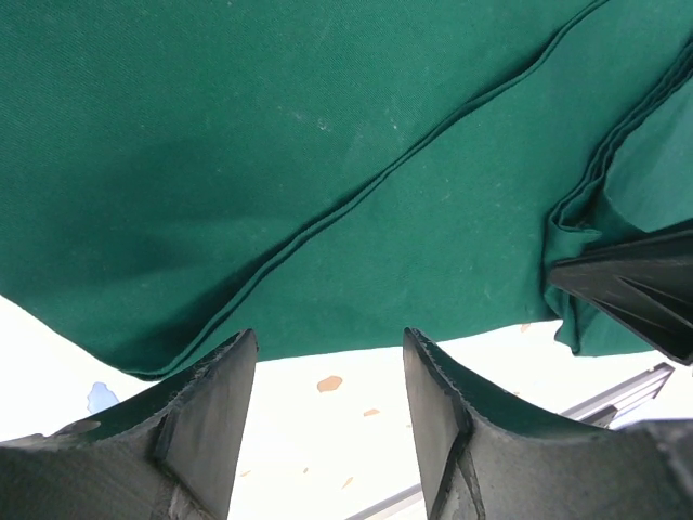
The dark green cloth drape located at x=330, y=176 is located 7.3 centimeters from the end effector's fingertips.
